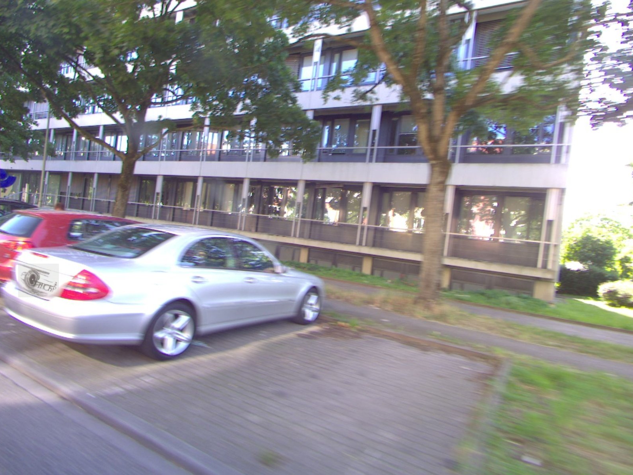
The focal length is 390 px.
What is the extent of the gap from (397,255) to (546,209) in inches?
234

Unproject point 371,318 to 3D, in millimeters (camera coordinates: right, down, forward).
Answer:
(1052, 1491, 7491)

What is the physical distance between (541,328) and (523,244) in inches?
370

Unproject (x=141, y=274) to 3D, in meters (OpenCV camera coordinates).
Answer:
(-1.80, 0.37, 3.99)

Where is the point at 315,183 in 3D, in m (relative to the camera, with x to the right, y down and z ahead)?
(-0.04, -2.82, 21.23)

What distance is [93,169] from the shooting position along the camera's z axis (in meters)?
30.1

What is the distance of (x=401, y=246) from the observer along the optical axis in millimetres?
18688

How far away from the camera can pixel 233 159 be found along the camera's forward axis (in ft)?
80.5

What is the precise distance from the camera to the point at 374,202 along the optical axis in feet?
63.6

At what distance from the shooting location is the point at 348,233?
65.9 ft

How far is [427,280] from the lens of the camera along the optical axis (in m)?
8.58

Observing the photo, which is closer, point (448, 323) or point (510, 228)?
point (448, 323)

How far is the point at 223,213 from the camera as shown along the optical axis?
24607 mm

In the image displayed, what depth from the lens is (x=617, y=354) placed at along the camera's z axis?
6566 millimetres

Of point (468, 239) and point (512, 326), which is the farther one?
point (468, 239)

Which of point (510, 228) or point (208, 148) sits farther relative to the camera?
point (208, 148)

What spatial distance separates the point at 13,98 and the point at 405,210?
55.2 feet

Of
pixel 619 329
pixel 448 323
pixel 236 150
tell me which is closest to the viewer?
pixel 448 323

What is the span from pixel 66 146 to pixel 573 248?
41323 mm

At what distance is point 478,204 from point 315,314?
13.0 meters

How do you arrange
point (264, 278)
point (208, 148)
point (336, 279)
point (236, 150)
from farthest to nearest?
1. point (208, 148)
2. point (236, 150)
3. point (336, 279)
4. point (264, 278)

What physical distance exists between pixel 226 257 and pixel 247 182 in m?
17.5

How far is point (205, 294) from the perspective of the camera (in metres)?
4.63
